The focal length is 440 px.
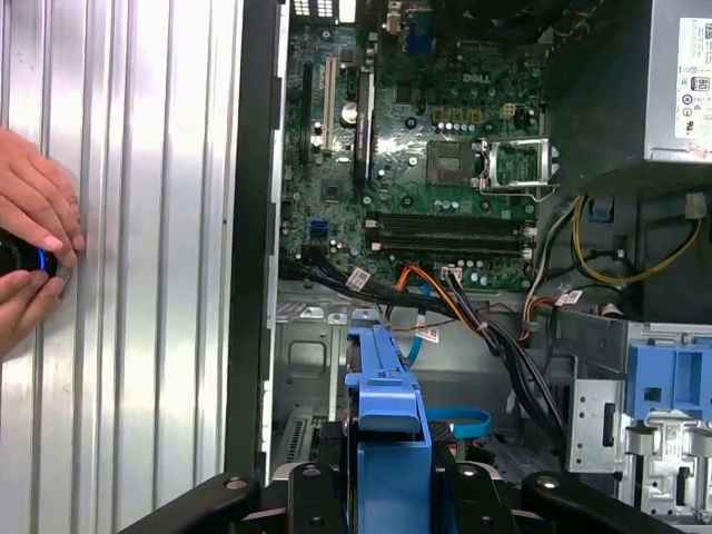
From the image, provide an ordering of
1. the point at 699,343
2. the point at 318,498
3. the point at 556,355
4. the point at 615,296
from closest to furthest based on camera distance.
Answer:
the point at 318,498
the point at 699,343
the point at 556,355
the point at 615,296

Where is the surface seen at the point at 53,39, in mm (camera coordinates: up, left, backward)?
(228, 293, -428)

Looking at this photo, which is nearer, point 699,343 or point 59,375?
point 699,343

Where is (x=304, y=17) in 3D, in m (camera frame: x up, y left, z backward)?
(0.234, 0.045, -0.402)

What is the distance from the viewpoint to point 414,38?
40.4 centimetres

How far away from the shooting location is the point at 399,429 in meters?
0.12

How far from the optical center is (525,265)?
1.383 feet

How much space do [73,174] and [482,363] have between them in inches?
17.53

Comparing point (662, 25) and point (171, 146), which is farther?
point (171, 146)

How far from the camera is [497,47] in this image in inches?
16.49

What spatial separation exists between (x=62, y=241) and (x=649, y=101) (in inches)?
18.91

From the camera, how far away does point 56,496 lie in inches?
16.93

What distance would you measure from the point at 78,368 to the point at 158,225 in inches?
6.38

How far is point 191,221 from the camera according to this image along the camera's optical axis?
1.419ft

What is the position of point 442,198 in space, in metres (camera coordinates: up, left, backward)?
(0.070, -0.084, -0.420)

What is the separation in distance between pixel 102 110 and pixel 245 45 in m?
0.25

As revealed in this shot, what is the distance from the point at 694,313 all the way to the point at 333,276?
0.971ft

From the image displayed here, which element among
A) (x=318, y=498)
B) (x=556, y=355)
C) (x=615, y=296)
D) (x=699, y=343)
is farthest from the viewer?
(x=615, y=296)

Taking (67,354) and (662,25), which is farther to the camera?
(67,354)

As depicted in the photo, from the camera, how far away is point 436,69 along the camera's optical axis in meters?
0.42

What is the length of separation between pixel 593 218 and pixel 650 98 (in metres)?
0.17

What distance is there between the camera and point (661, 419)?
280mm

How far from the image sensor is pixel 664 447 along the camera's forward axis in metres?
0.28
